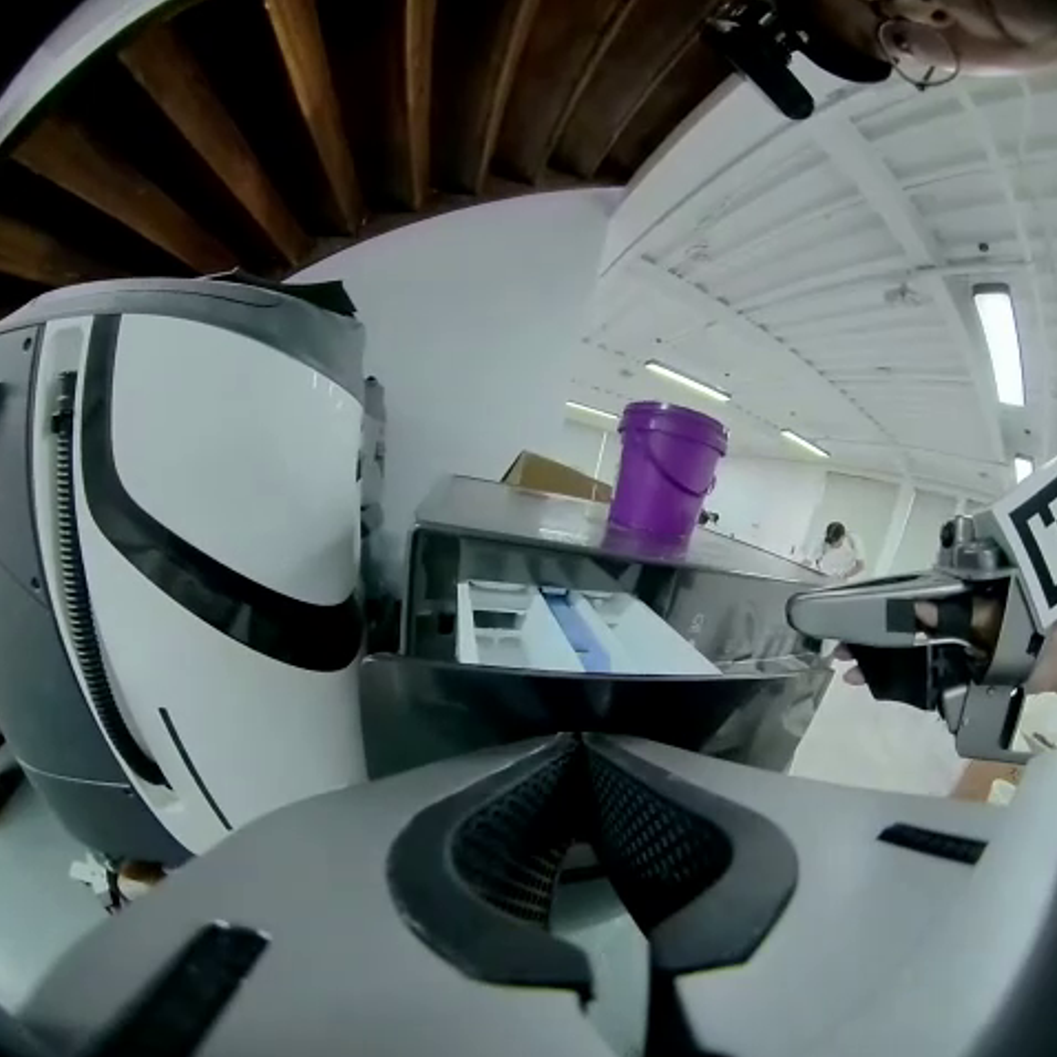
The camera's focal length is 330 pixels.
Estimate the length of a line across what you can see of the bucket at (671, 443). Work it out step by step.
Actual size ≈ 13.4 cm
Edges: (622, 457), (710, 486)
Size in pixels = √((710 - 622)² + (486 - 457)²) = 93 px
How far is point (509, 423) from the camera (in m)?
1.57
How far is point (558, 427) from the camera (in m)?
1.68
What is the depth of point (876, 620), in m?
0.14
